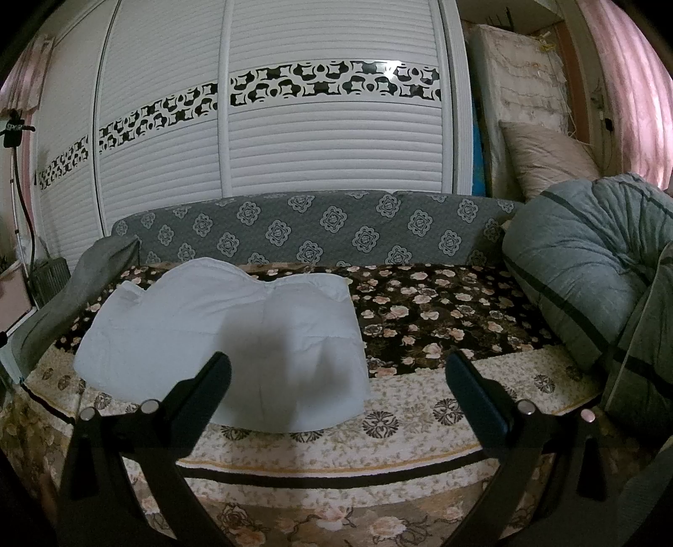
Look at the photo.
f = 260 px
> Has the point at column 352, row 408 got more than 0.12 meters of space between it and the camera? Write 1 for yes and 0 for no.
1
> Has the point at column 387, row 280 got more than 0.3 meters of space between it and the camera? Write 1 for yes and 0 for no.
1
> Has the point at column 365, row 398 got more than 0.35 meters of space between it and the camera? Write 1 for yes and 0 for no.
0
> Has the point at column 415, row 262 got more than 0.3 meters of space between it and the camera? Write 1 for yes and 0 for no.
1
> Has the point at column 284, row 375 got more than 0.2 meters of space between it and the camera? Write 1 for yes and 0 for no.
1
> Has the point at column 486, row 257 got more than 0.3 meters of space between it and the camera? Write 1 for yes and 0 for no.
1
